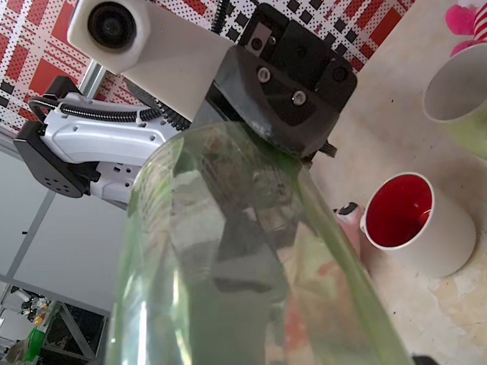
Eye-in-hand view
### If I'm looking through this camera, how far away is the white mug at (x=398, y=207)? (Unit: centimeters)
Approx. 40.9 cm.

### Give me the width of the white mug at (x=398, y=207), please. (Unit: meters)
Approx. 0.072 m.

